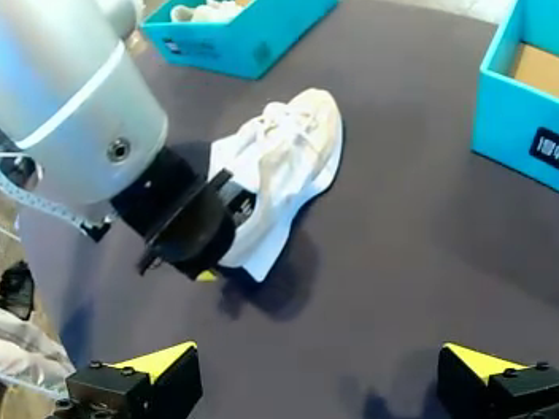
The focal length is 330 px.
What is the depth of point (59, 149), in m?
0.154
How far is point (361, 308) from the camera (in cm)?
37.4
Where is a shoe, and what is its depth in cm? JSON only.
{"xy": [281, 156], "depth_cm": 37.2}
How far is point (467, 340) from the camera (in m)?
0.326
